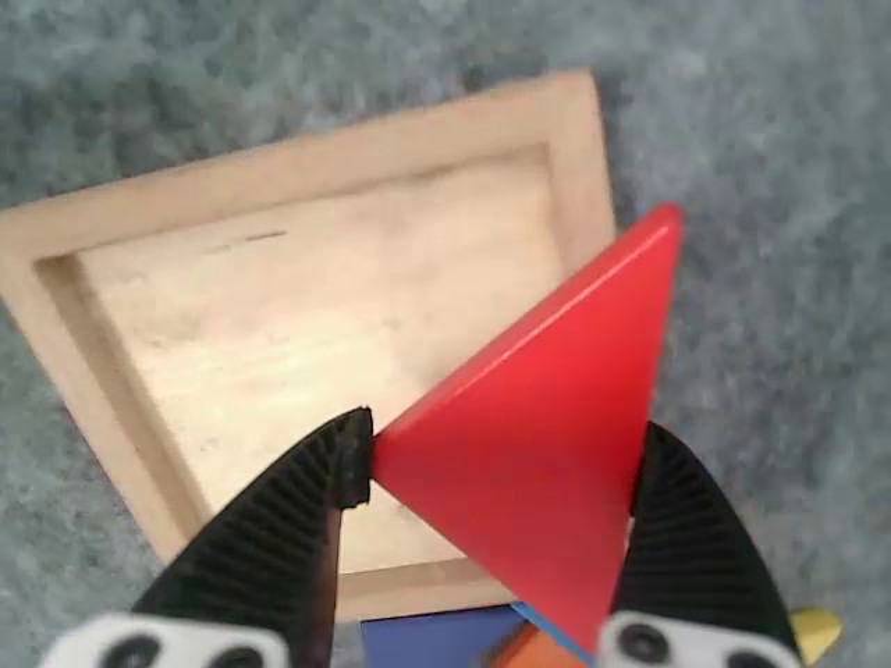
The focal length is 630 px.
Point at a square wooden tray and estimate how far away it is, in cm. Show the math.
Pixel: (209, 306)
Edge pixels: (64, 398), (592, 82)
Apparent size = sqrt((592 - 64)^2 + (398 - 82)^2) = 615 px
Real size ≈ 13.0 cm
Distance = focal length * real size / apparent size = 630 * 13.0 / 615 = 13.3 cm
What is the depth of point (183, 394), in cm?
14.8
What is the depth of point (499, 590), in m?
0.165
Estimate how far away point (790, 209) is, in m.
0.130
